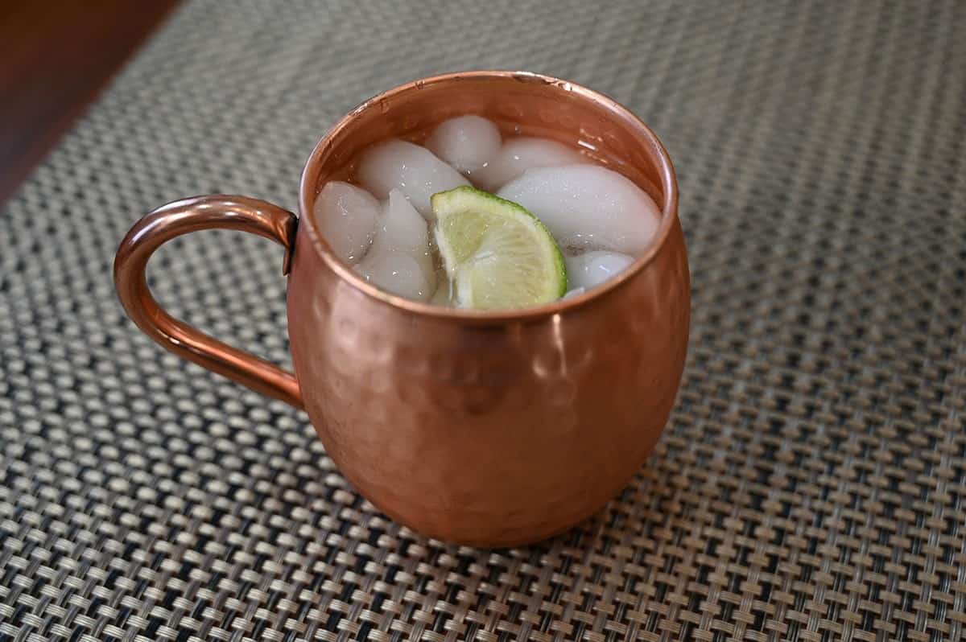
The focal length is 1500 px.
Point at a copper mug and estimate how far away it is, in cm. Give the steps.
Location: (458, 368)
Edges: (121, 245), (674, 392)
Size in pixels = sqrt((674 - 121)^2 + (392 - 245)^2) = 572 px
Actual size: about 12.4 cm
Depth = focal length * actual size / size in pixels = 1500 * 12.4 / 572 = 32.5 cm
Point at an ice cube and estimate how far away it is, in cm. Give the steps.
Location: (588, 207)
Edges: (503, 187), (656, 227)
Size in pixels = sqrt((656 - 503)^2 + (227 - 187)^2) = 158 px
Actual size: about 3.7 cm
Depth = focal length * actual size / size in pixels = 1500 * 3.7 / 158 = 35.1 cm
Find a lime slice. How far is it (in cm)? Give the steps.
Location: (496, 251)
Edges: (431, 198), (555, 299)
Size in pixels = sqrt((555 - 431)^2 + (299 - 198)^2) = 160 px
Actual size: about 3.6 cm
Depth = focal length * actual size / size in pixels = 1500 * 3.6 / 160 = 33.8 cm
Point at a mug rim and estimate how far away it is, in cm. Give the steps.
Location: (498, 313)
Edges: (299, 217), (675, 197)
Size in pixels = sqrt((675 - 299)^2 + (217 - 197)^2) = 377 px
Actual size: about 8.0 cm
Depth = focal length * actual size / size in pixels = 1500 * 8.0 / 377 = 31.8 cm
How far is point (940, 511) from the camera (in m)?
0.371
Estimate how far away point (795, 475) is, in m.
0.381
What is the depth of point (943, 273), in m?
0.428
